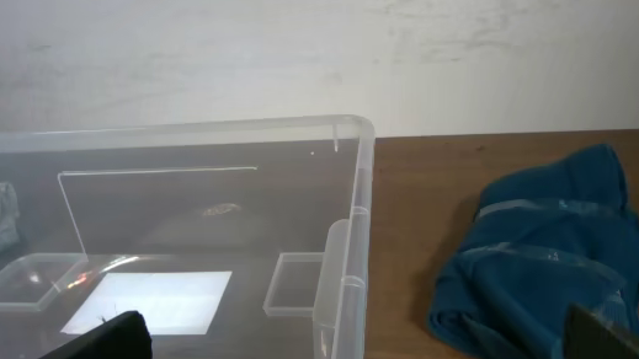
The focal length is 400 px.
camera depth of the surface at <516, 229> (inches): 11.7
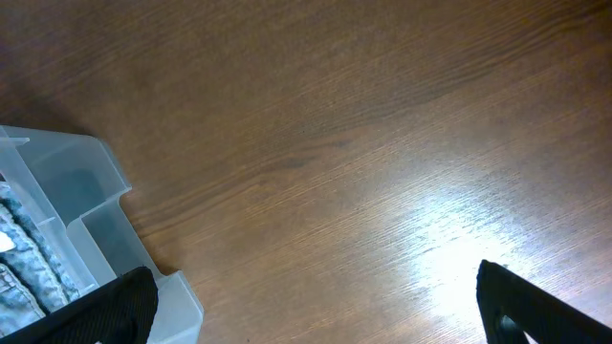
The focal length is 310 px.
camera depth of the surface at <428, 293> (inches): 14.1
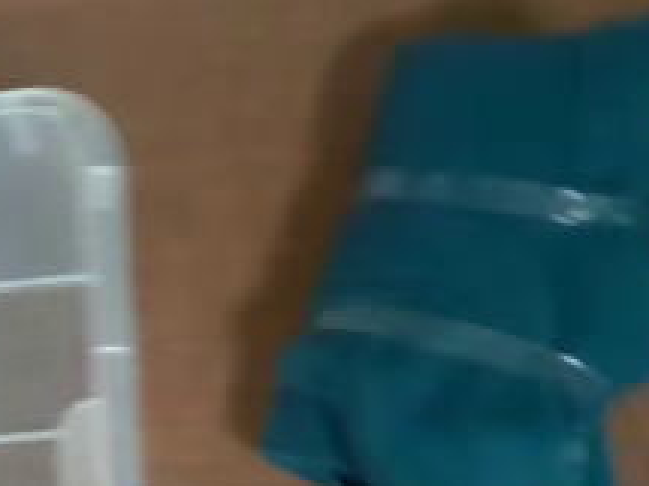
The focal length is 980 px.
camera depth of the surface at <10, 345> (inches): 16.1
